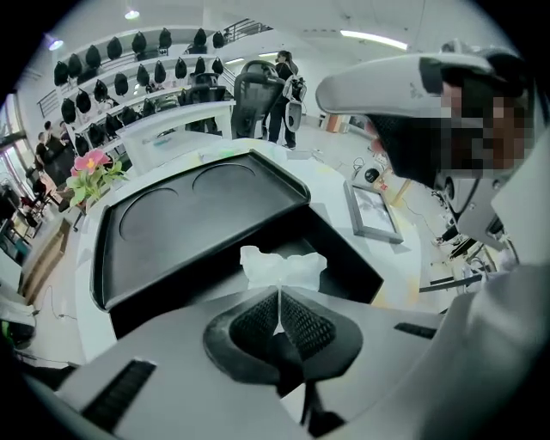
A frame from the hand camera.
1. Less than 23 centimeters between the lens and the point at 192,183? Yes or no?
yes
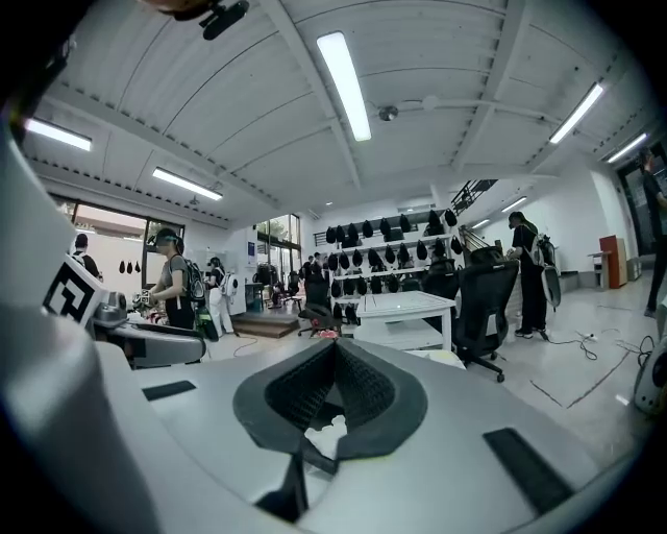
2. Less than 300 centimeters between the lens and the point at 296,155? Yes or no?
yes
